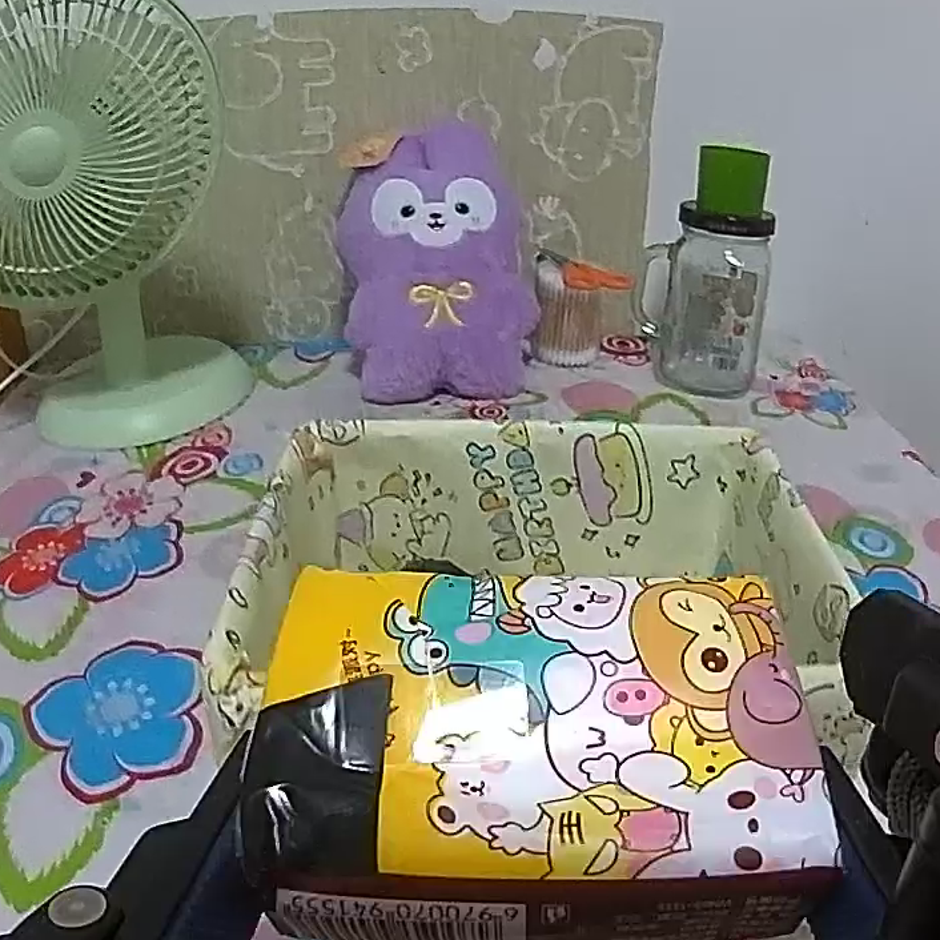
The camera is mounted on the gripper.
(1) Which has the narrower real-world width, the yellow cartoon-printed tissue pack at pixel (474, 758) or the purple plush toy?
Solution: The yellow cartoon-printed tissue pack.
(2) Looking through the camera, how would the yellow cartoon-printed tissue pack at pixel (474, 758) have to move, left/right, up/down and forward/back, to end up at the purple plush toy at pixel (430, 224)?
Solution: 0.064 m left, then 0.244 m up, then 0.452 m forward.
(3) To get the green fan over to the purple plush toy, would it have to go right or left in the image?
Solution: Right.
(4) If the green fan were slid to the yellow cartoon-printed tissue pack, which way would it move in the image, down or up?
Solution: Down.
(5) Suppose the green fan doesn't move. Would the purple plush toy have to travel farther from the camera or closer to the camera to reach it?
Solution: Closer.
